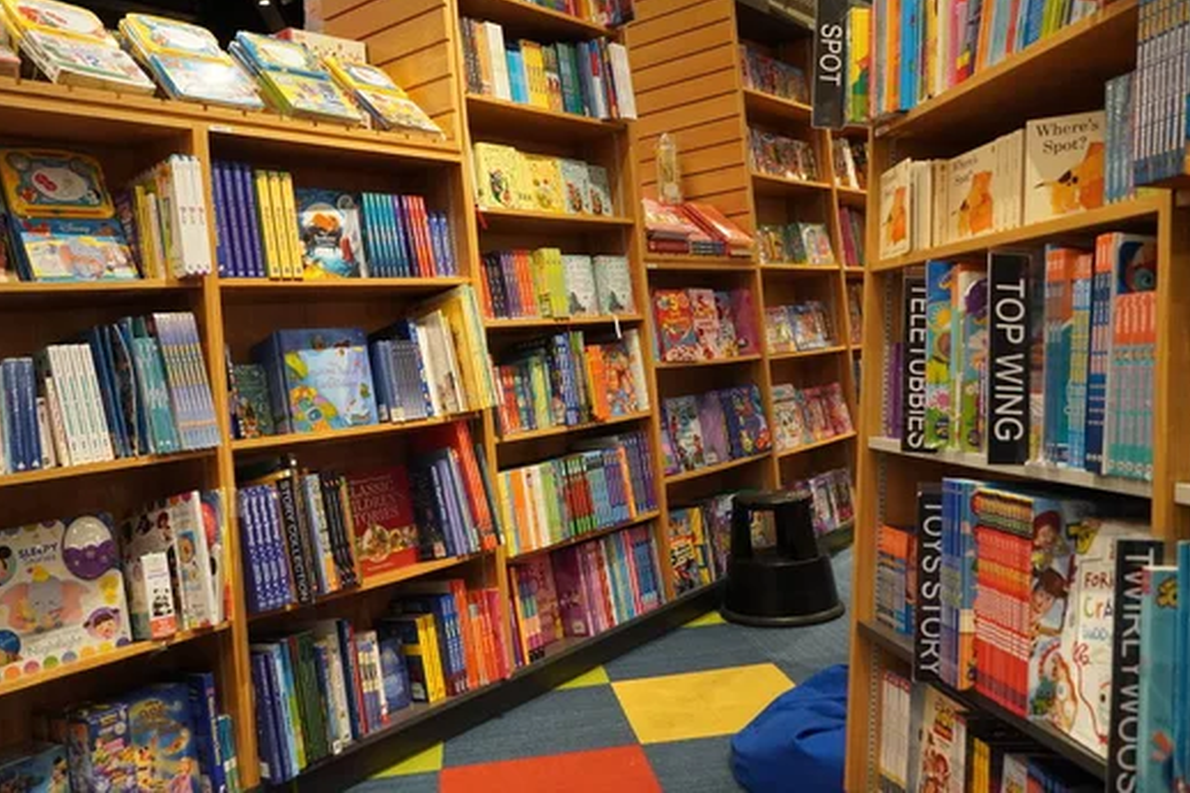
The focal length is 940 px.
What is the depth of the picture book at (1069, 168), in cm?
161.2
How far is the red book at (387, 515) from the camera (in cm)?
279.1
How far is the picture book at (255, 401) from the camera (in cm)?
248.3
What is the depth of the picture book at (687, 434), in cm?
396.5
